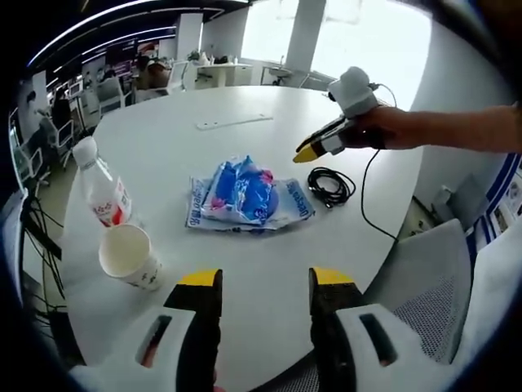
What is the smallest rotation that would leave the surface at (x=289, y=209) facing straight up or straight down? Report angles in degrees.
17
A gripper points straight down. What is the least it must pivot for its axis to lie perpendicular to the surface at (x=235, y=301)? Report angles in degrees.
0
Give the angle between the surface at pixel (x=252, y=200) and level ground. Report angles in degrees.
4
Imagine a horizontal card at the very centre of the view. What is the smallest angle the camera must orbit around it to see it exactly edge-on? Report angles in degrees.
46
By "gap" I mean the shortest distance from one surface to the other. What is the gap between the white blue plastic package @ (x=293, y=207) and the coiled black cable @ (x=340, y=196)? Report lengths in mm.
33
